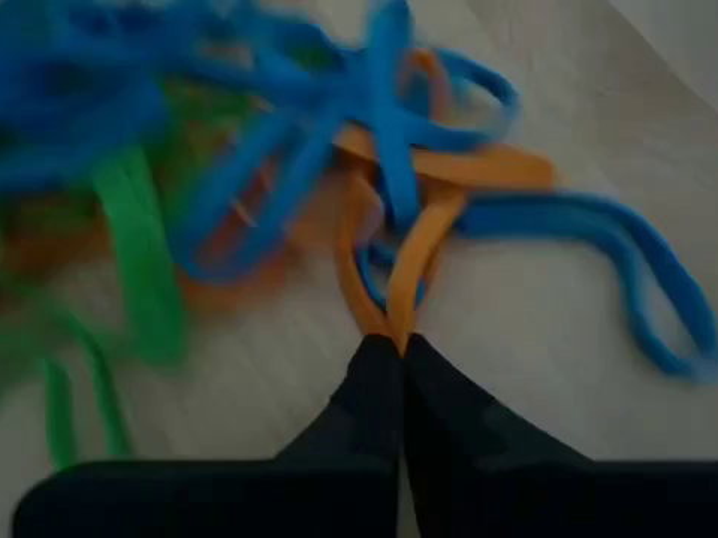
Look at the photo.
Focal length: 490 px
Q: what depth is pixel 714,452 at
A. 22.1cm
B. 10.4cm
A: B
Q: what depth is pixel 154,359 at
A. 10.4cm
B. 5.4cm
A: A
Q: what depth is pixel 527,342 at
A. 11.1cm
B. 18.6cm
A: A
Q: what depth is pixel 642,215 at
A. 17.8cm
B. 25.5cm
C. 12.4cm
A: C
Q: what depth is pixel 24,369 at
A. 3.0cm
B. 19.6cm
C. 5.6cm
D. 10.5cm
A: D
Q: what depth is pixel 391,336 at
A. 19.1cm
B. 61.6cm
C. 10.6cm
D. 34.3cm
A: C
